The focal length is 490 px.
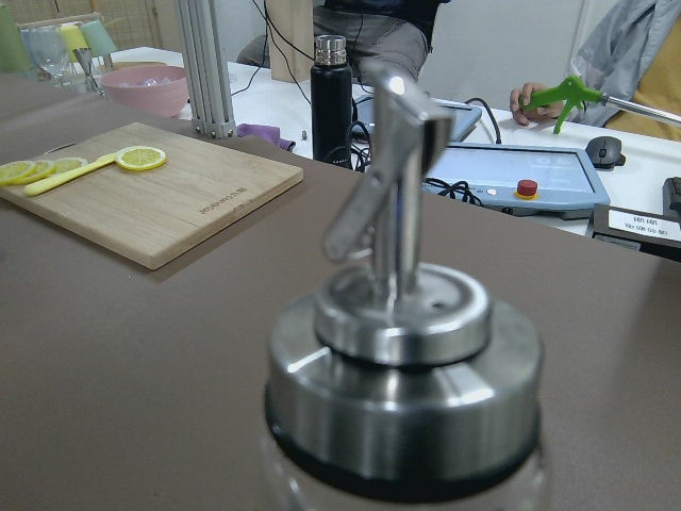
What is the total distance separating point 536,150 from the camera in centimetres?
88.8

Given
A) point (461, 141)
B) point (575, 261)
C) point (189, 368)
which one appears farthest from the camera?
point (461, 141)

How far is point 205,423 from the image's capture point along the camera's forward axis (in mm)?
324

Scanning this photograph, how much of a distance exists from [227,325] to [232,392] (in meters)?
0.072

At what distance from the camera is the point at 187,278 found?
0.458 meters

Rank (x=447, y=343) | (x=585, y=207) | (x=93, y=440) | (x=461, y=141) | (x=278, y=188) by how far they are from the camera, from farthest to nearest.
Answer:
(x=461, y=141)
(x=585, y=207)
(x=278, y=188)
(x=93, y=440)
(x=447, y=343)

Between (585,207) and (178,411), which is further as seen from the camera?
(585,207)

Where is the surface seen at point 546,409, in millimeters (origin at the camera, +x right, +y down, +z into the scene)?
(138, 105, 331)

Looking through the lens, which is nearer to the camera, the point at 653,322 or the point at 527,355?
the point at 527,355

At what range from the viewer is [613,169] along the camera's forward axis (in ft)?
2.938

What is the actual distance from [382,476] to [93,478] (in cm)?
20.1

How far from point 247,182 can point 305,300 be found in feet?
1.244

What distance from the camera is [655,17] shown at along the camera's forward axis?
1.104 metres

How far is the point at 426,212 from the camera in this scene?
0.556 m

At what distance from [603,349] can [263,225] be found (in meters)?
0.345

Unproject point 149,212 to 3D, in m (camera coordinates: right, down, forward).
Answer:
(-0.206, -0.045, 0.528)

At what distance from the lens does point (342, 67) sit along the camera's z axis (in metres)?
0.801

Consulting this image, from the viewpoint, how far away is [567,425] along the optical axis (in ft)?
1.051

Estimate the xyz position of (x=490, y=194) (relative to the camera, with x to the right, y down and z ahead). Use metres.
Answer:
(0.224, -0.090, 0.743)

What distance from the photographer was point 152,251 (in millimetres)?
465

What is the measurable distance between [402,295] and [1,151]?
0.753m

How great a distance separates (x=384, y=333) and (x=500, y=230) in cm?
37.6

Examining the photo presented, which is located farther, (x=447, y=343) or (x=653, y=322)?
(x=653, y=322)
